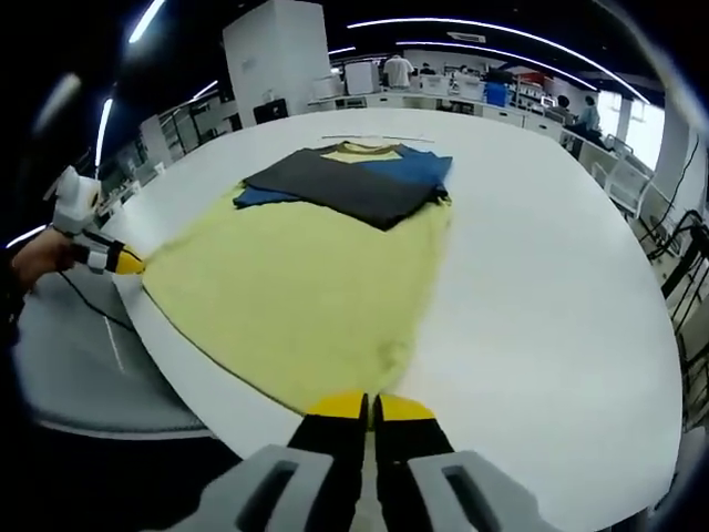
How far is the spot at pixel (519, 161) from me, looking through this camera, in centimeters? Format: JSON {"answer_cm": 35.4}
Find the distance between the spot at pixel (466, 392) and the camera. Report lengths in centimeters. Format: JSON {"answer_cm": 11.6}
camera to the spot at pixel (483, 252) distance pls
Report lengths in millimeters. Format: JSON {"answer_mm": 189}
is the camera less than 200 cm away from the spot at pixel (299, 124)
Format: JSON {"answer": true}
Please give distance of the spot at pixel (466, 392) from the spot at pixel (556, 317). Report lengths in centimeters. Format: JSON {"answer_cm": 10.0}
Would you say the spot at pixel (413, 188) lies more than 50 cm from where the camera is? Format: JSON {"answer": false}
